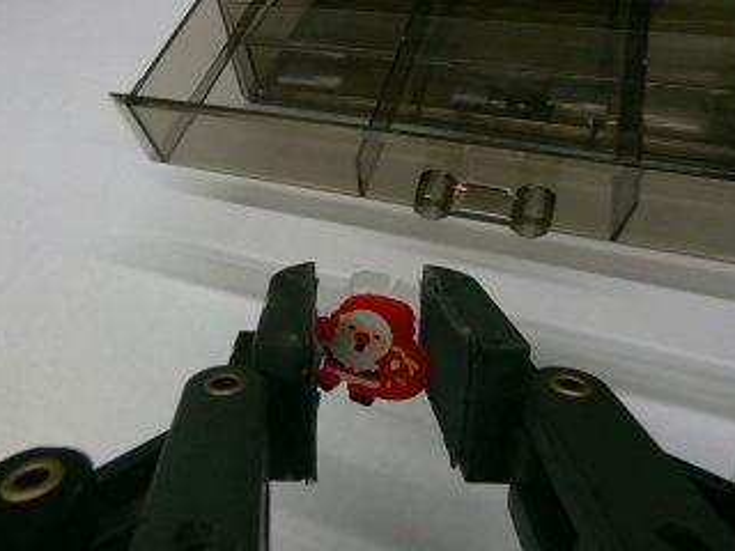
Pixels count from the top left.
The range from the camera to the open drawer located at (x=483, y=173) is 0.13 metres.
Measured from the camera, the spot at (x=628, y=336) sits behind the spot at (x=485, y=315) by 0.08 metres.
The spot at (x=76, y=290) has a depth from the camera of 0.18 metres.
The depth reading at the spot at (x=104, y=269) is 0.18 metres.
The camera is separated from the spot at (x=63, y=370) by 0.16 metres.
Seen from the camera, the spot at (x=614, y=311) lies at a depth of 0.17 metres.
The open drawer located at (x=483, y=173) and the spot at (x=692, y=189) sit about 0.05 metres from each other.
